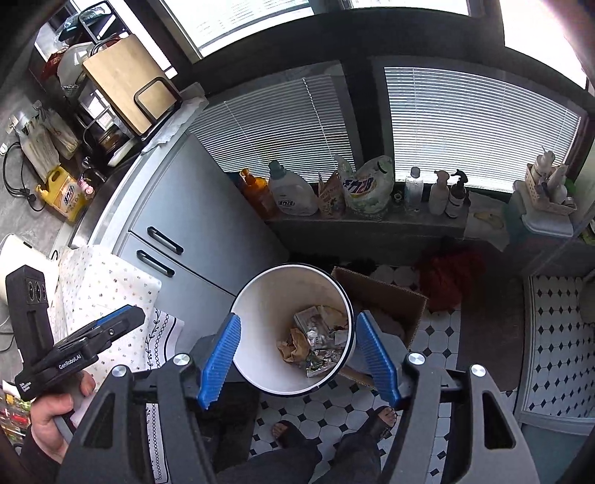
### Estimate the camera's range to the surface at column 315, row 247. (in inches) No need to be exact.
41 in, roughly.

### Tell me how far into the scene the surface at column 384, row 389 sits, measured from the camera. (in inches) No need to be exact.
Looks like 3 in.

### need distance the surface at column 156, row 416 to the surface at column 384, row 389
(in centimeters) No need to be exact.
Roughly 62 cm.

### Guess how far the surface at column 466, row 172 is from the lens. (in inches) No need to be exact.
22 in or so.

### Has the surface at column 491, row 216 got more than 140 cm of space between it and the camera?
No.

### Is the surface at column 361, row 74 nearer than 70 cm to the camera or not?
Yes.

